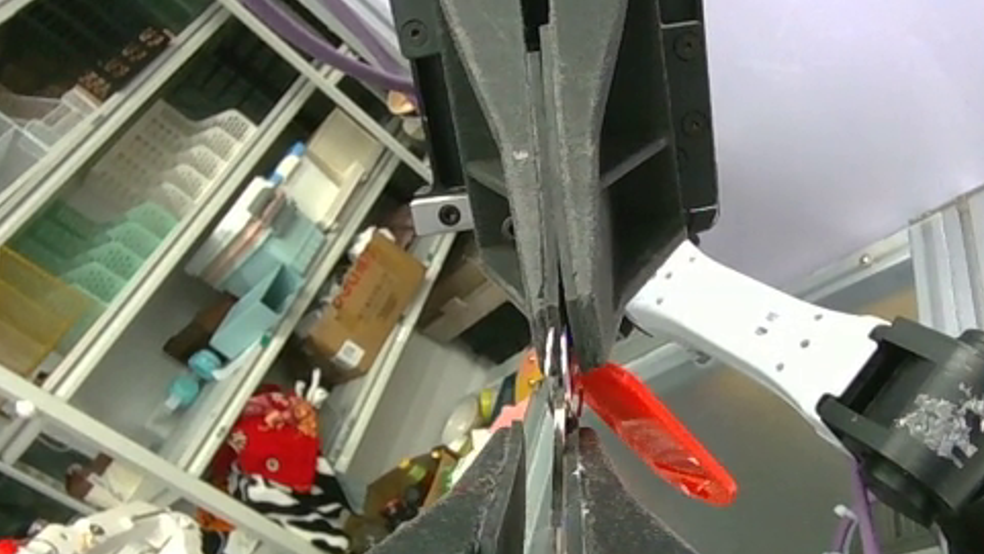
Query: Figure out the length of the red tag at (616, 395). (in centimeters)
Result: 3.2 cm
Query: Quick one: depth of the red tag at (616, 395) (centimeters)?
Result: 13.2 cm
